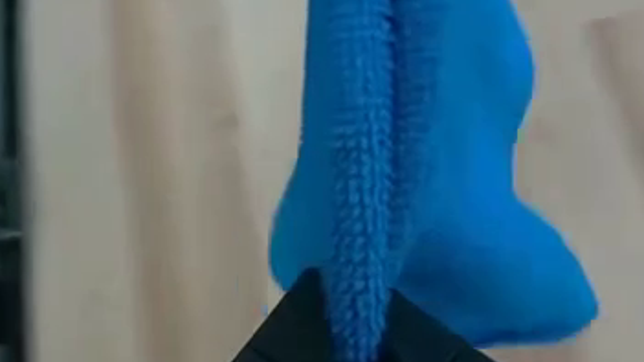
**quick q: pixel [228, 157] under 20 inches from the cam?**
yes

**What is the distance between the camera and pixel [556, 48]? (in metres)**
about 0.288 metres

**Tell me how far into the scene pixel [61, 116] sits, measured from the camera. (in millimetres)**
about 353 millimetres

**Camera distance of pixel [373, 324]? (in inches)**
about 3.3 inches

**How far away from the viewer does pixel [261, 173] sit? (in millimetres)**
about 309 millimetres

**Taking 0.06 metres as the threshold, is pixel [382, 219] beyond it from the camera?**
yes

